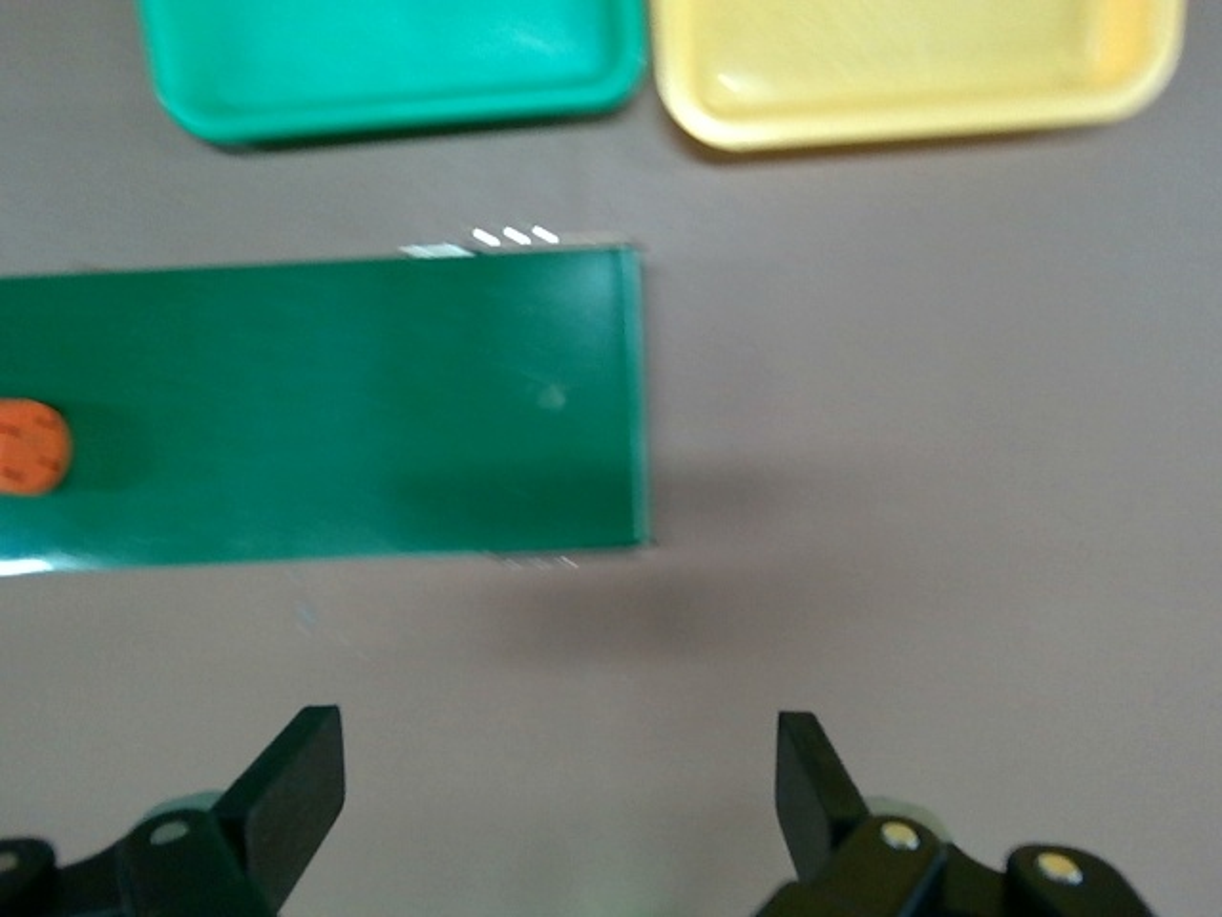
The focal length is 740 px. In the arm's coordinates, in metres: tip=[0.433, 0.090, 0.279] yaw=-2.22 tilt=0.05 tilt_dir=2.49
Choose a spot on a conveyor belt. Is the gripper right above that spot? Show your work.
Conveyor belt: pixel (325, 411)
Where the gripper would land: (590, 510)
Gap right in the image ≈ -0.131 m
Gap up in the image ≈ 0.053 m
Image right, in the arm's axes = (cos(yaw), sin(yaw)) = (cos(-2.22), sin(-2.22)) = (-0.605, -0.797)
Image up, in the arm's axes = (-sin(yaw), cos(yaw)) = (0.797, -0.605)
Move = gap right * image right + gap up * image up = -0.131 * (-0.605, -0.797) + 0.053 * (0.797, -0.605) = (0.121, 0.072) m
Target = tip + move = (0.433, 0.090) + (0.121, 0.072) = (0.554, 0.162) m
Distance to move = sqrt(0.121^2 + 0.072^2) = 0.141 m
Lined up (within 0.02 m)? 0.141 >= 0.02, so no
